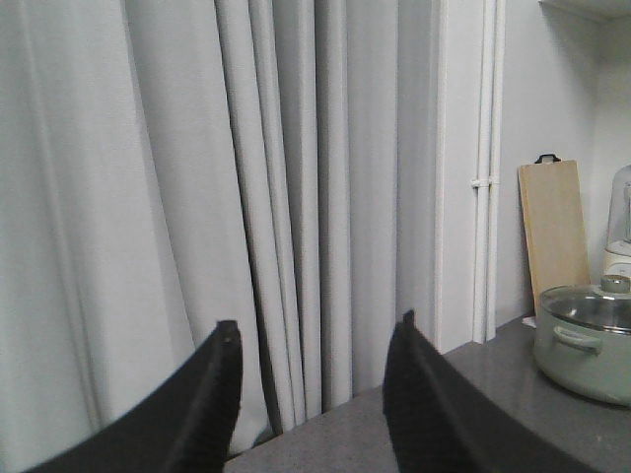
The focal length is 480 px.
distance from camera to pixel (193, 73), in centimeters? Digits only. 62
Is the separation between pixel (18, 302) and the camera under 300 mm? No.
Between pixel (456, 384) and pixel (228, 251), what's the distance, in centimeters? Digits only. 62
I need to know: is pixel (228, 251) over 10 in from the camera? Yes.
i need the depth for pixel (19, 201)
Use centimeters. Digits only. 52
